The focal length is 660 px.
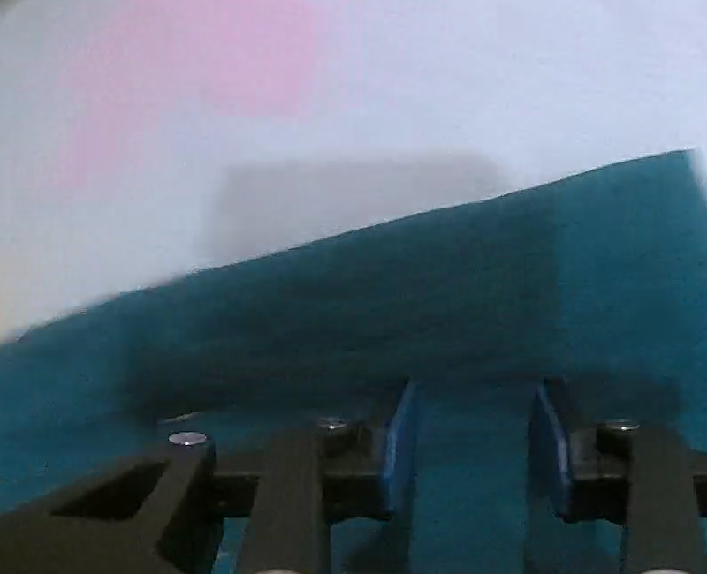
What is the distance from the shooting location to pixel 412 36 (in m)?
0.232

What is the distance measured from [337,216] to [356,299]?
0.182 ft

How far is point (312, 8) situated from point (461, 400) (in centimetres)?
19.6

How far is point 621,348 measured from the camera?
13.6cm

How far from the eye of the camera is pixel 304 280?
0.548 feet

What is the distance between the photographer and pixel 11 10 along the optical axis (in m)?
0.490

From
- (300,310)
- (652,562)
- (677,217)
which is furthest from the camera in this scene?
(300,310)

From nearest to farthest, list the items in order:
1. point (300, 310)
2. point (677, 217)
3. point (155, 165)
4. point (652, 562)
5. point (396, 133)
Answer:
point (652, 562) < point (677, 217) < point (300, 310) < point (396, 133) < point (155, 165)

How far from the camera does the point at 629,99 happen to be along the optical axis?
0.179 metres

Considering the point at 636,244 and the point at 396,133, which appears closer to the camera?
the point at 636,244

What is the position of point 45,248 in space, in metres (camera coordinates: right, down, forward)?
(-0.145, -0.016, 0.283)

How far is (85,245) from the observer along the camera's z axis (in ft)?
0.879

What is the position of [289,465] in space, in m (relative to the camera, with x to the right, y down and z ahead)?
(-0.009, 0.024, 0.086)

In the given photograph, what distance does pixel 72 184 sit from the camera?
29.5 centimetres

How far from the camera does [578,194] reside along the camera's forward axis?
5.72 inches

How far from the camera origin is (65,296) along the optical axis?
259 mm

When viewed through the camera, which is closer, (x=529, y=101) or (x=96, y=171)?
(x=529, y=101)

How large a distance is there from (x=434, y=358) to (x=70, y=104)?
283 millimetres

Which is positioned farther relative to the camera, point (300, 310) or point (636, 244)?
point (300, 310)

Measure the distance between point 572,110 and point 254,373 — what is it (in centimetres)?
12.0

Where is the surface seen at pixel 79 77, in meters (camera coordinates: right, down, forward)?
(-0.164, -0.118, 0.347)

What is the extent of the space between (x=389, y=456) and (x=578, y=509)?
29 millimetres
